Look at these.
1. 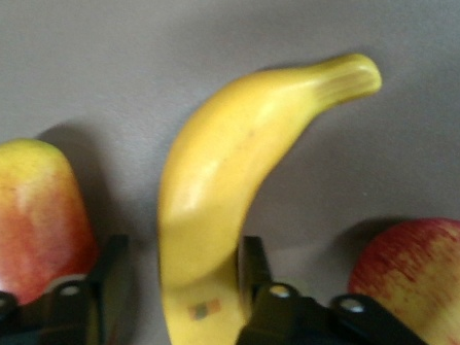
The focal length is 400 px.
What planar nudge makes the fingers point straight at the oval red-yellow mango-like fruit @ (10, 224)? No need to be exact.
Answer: 6 centimetres left / 3 centimetres up
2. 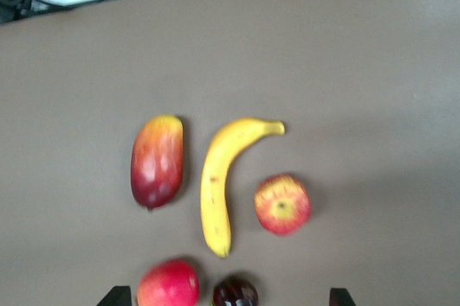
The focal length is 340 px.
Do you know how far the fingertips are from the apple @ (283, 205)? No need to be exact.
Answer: 23 centimetres
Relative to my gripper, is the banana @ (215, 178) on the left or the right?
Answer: left
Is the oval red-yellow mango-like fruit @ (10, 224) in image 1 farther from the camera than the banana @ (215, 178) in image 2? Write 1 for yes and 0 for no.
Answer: 0
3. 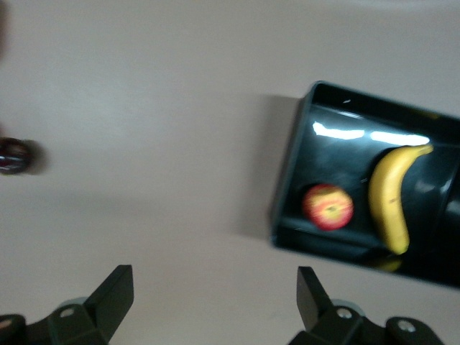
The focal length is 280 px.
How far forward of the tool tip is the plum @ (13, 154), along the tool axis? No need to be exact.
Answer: 27 centimetres
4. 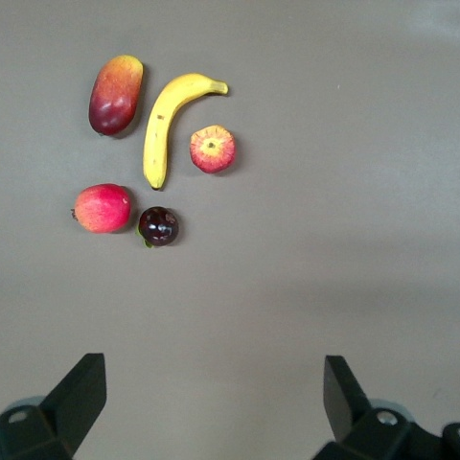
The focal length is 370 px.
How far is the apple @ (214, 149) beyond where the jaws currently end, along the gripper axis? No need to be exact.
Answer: 37 centimetres
